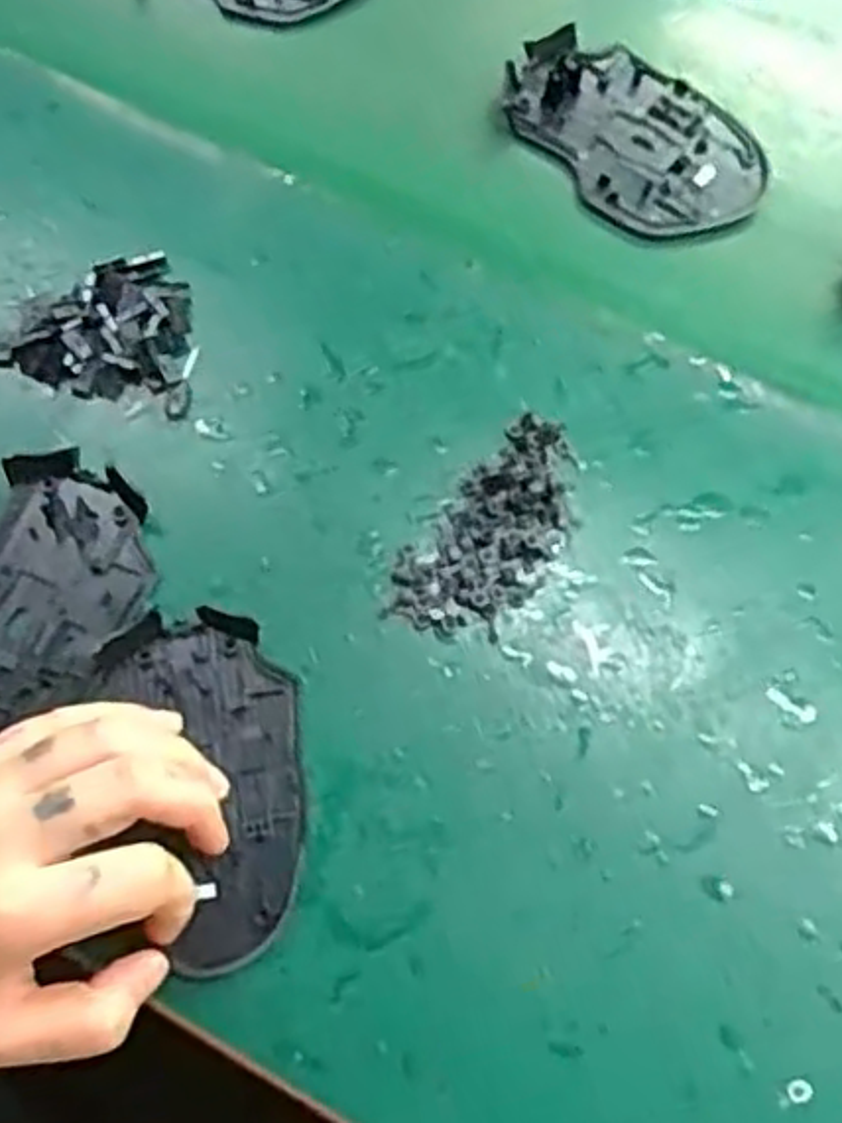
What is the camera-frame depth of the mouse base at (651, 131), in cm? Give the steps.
Edge pixels: (510, 61), (748, 220)
Physical span parallel to the image plane ≈ 12.2 cm
Apparent span = sqrt((748 - 510)^2 + (220 - 61)^2) = 286 px
Focal length ≈ 1160 px
Depth = focal length * physical span / apparent span = 1160 * 12.2 / 286 = 49.5 cm
